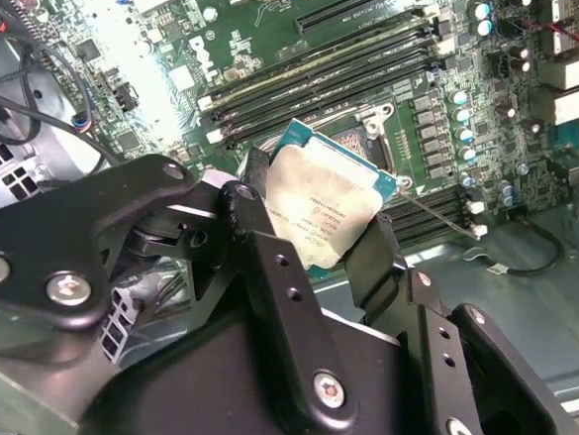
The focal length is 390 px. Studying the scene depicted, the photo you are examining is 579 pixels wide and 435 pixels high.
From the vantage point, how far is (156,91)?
25.2 cm

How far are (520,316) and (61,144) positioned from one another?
0.329 m

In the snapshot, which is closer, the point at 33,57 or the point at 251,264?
the point at 251,264

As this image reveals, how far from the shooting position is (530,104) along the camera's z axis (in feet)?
0.849

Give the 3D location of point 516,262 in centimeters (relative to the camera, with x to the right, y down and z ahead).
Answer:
(15.8, 3.1, 27.2)

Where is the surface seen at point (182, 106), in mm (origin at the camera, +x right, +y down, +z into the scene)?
(-70, -73, 257)

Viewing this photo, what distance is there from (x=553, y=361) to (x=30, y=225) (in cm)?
23.9

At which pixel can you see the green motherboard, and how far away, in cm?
(232, 30), 23.5 cm

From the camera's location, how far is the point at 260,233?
0.092 metres

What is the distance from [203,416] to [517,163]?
0.966 ft

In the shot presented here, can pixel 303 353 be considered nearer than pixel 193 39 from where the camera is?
Yes

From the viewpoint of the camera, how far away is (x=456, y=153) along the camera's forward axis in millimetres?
276

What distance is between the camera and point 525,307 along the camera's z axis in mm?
241

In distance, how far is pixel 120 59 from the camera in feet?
0.793

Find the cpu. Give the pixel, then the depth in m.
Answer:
(324, 204), 0.142 m

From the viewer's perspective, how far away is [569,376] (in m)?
0.191

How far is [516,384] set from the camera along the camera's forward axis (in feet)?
0.306

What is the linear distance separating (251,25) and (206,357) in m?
0.219

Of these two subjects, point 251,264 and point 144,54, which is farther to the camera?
point 144,54
